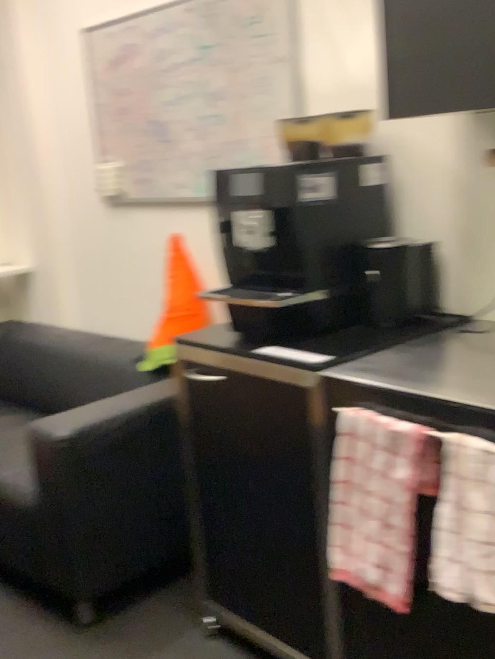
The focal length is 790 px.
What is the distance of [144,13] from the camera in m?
2.88

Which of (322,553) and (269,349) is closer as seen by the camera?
(322,553)

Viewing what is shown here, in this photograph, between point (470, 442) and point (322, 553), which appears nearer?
point (470, 442)

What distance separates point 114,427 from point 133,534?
14.8 inches

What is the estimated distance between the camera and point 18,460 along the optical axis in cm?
276

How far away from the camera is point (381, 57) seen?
1.70m

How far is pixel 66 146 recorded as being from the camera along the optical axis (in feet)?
11.9

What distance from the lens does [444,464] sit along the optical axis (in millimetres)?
1552

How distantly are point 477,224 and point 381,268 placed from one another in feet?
0.92

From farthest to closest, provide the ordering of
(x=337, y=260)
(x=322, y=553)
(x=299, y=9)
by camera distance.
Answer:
(x=299, y=9) > (x=337, y=260) > (x=322, y=553)

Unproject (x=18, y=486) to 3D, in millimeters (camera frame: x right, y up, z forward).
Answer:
(-741, -508, 2588)

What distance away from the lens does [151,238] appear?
316 cm

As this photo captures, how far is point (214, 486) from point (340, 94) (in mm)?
1179

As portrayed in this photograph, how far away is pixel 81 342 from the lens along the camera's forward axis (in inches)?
134

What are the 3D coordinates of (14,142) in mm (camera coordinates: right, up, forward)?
(-1051, 845, 3583)

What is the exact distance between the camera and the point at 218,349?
203cm

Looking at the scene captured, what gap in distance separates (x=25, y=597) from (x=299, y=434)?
131 cm

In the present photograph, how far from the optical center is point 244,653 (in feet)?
7.32

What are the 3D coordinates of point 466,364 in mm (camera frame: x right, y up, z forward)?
(486, -78, 1758)

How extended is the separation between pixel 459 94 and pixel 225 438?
3.21ft

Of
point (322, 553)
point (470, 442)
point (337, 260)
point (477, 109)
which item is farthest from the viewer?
point (337, 260)

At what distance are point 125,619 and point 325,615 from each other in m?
0.89

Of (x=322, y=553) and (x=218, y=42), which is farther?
(x=218, y=42)
